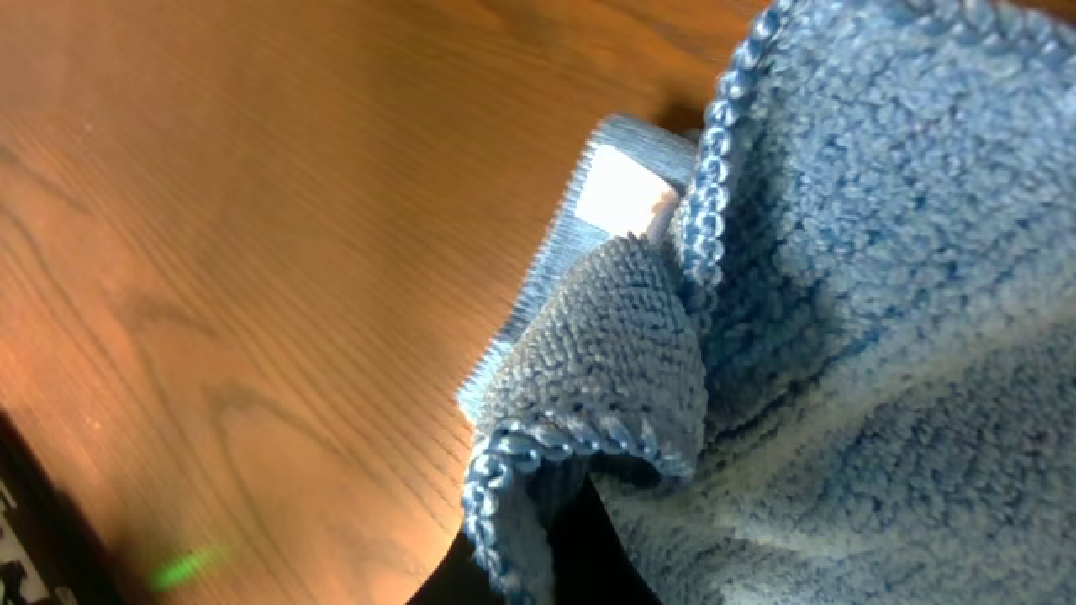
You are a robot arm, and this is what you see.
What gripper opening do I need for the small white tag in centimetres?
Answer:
2.1 cm
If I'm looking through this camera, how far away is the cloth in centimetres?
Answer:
13.1 cm
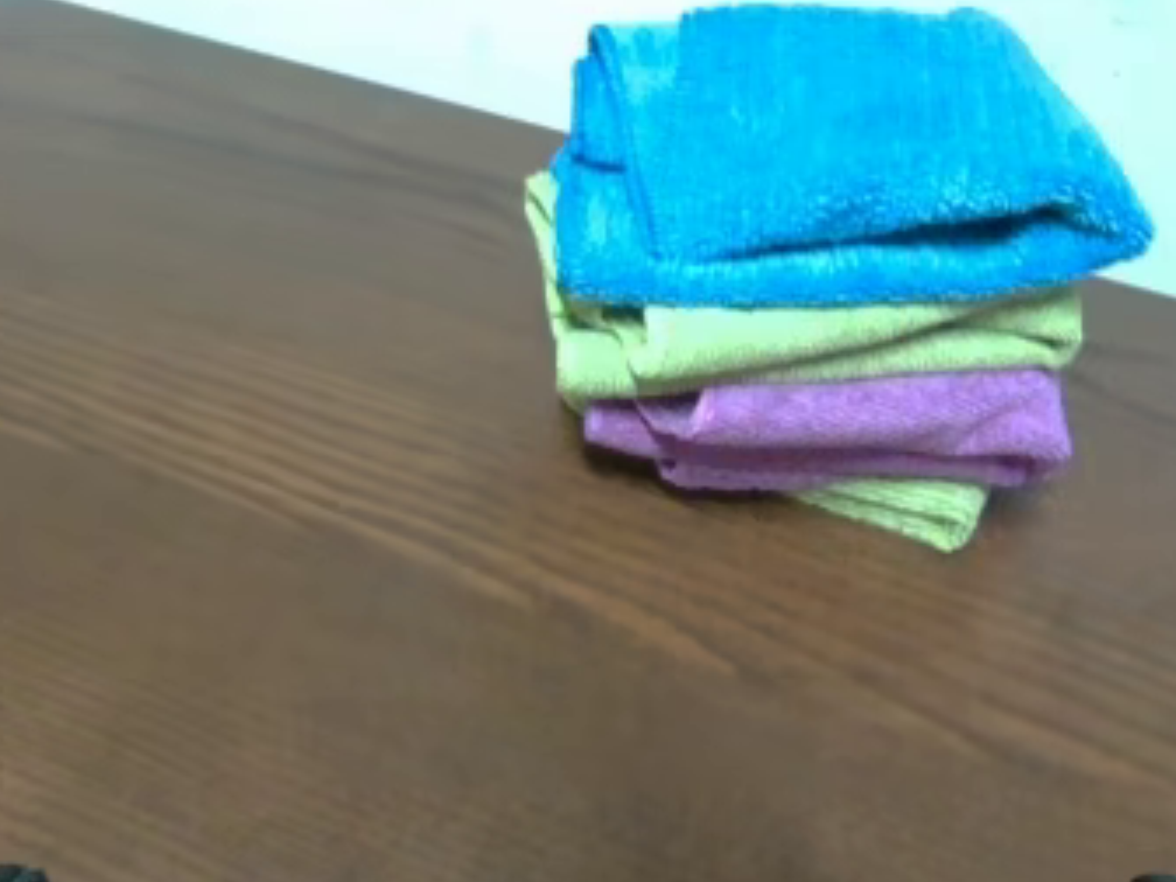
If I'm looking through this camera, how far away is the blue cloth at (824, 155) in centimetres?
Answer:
32.4 cm
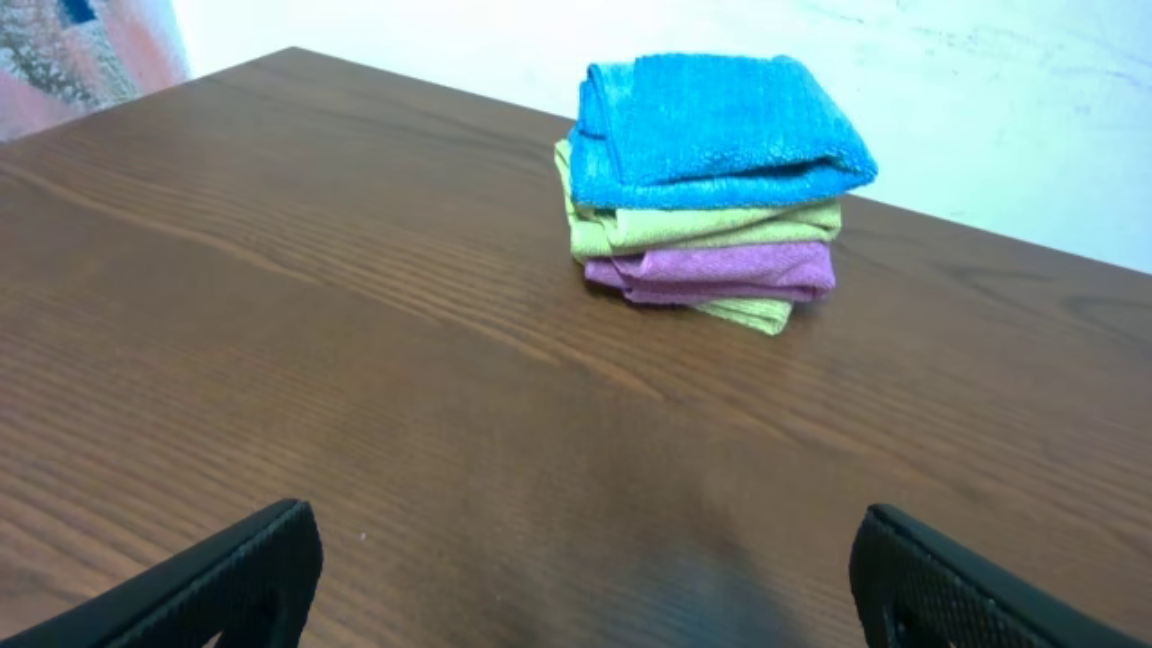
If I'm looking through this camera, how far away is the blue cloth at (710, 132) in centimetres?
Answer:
32.3 cm
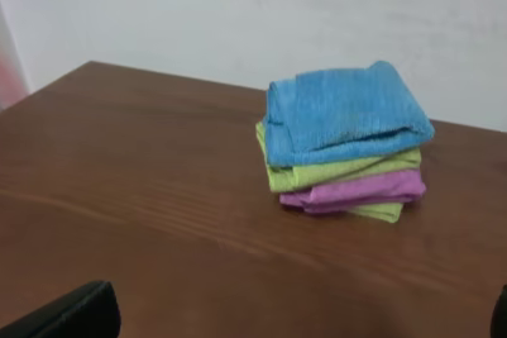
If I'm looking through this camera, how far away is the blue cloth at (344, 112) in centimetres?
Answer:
41.8 cm
